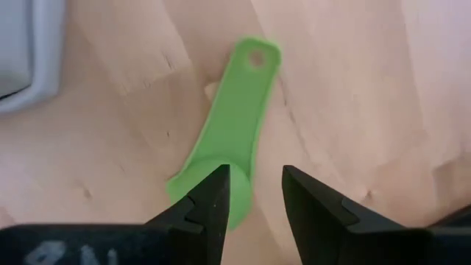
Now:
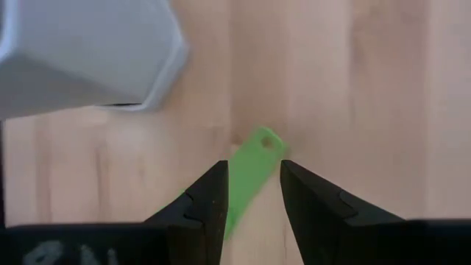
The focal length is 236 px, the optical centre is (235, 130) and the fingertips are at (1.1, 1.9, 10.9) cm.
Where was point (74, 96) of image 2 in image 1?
out of view
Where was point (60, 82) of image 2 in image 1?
out of view
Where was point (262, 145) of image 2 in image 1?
[252, 63]
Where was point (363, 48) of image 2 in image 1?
out of view
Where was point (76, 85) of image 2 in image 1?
out of view
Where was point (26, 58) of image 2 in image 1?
out of view
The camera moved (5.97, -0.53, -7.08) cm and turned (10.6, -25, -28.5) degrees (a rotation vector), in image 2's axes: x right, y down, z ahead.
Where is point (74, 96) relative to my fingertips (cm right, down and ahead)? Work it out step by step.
In image 1: out of view, so can't triangulate
Estimated depth ~ 14.4 cm
Right of the camera = (x - centre x) * depth / focal length = (74 - 235) * 14.4 / 236 = -9.8 cm
Down from the camera = (y - centre y) * depth / focal length = (96 - 130) * 14.4 / 236 = -2.1 cm
Offset = (right, down, depth) - fingertips = (-9.8, -2.1, 14.4) - (1.1, 1.9, 10.9) = (-10.9, -4.0, 3.5) cm
Would the fingertips close on that exact spot? no
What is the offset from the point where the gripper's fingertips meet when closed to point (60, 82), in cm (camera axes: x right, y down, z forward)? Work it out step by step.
In image 1: out of view, so can't triangulate
Estimated depth ~ 12.4 cm
Right of the camera = (x - centre x) * depth / focal length = (60 - 235) * 12.4 / 236 = -9.2 cm
Down from the camera = (y - centre y) * depth / focal length = (82 - 130) * 12.4 / 236 = -2.5 cm
Offset = (right, down, depth) - fingertips = (-9.2, -2.5, 12.4) - (1.1, 1.9, 10.9) = (-10.3, -4.4, 1.5) cm
Would the fingertips close on that exact spot? no
